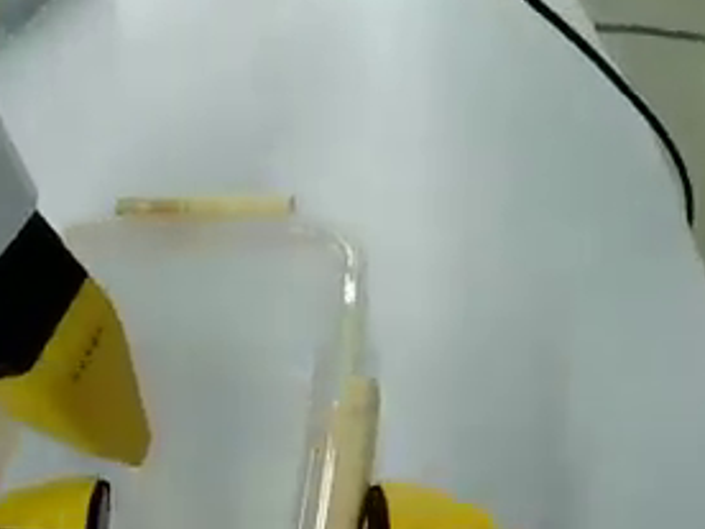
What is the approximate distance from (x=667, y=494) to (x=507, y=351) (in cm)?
9.2

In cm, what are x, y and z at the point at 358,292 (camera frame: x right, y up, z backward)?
(0.3, -1.2, -23.1)

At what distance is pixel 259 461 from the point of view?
19.0cm

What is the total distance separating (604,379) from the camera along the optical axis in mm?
199

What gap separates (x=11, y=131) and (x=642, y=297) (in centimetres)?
40.9

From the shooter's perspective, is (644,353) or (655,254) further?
(655,254)

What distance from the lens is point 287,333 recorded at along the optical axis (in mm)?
221

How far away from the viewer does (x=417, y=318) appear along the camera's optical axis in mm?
222

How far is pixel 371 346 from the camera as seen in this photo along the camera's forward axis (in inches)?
8.51

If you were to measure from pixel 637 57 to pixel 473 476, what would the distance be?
1995mm

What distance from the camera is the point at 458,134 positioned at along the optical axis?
0.28m

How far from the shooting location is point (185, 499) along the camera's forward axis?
0.18m

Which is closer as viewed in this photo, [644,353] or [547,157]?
[644,353]

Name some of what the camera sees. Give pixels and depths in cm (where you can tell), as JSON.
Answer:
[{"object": "yellow latch", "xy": [333, 486]}, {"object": "white tabletop", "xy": [453, 90], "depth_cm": 30.6}, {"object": "clear container", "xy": [210, 486]}]

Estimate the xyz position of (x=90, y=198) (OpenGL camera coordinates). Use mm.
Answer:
(-147, 37, -278)

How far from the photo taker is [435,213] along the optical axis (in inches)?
9.95

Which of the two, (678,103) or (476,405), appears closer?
(476,405)

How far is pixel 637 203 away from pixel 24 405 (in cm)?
27.0
